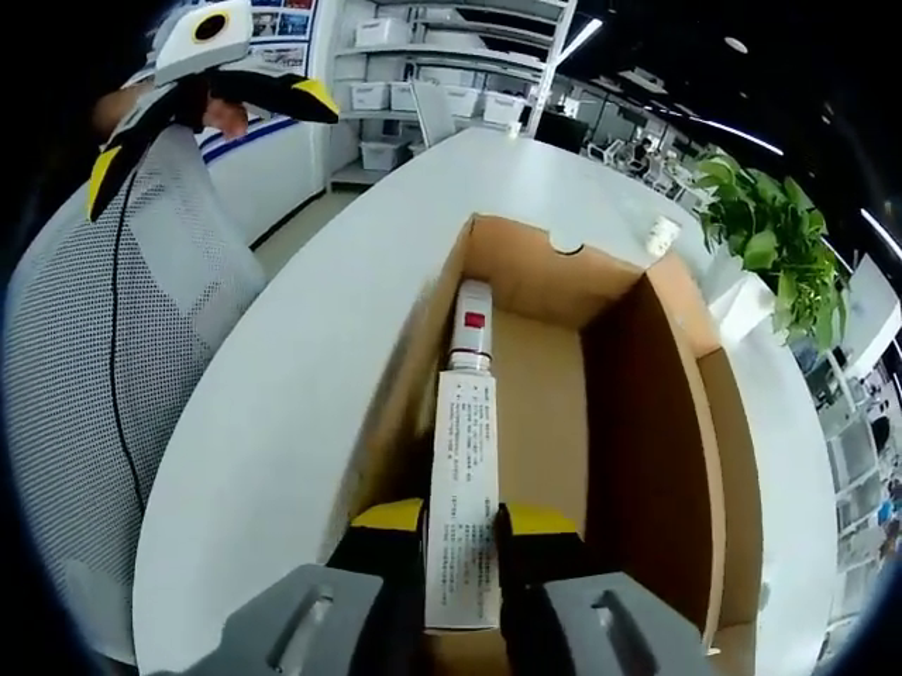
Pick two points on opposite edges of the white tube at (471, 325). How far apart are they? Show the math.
Physical size ≈ 2.6 cm
Edge pixels: (454, 324), (491, 327)
Apparent size = sqrt((491 - 454)^2 + (327 - 324)^2) = 37 px
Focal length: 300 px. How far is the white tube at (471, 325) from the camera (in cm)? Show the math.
Distance = focal length * physical size / apparent size = 300 * 2.6 / 37 = 21.1 cm
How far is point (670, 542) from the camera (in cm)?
10.7
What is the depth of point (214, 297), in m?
0.198
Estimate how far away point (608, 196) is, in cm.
66.7
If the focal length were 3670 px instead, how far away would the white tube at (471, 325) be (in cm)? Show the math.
Distance = focal length * physical size / apparent size = 3670 * 2.6 / 37 = 257.9 cm
